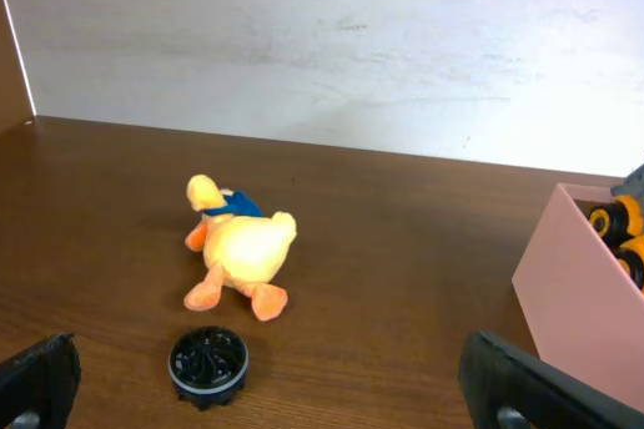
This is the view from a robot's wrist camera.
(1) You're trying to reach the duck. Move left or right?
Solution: Left
